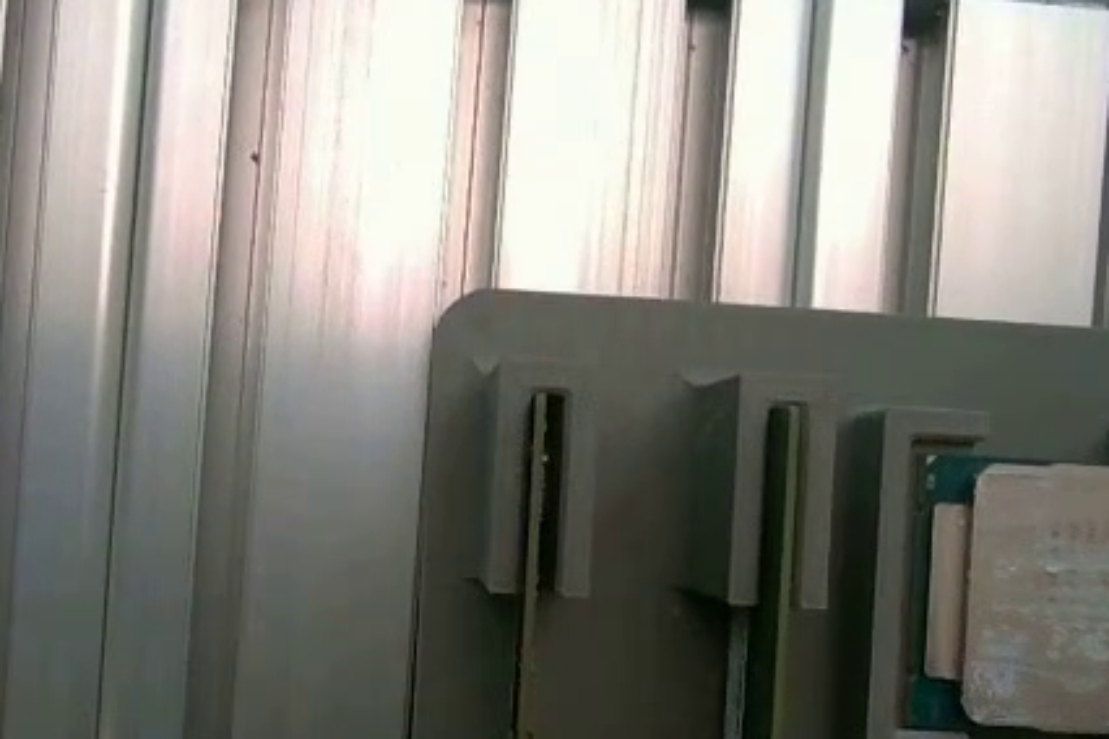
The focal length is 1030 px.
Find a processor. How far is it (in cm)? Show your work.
Pixel: (1073, 599)
Edges: (1060, 732), (1072, 464)
Span in the image = √((1072 - 1060)² + (732 - 464)²) = 268 px
Actual span ≈ 4.4 cm
Distance = focal length × actual span / span in the image = 1030 × 4.4 / 268 = 16.9 cm
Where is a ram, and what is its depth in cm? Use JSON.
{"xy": [524, 631], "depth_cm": 15.4}
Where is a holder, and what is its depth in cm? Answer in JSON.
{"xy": [628, 685], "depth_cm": 17.5}
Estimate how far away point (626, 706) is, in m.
0.175
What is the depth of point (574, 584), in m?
0.153
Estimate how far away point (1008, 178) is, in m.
0.185
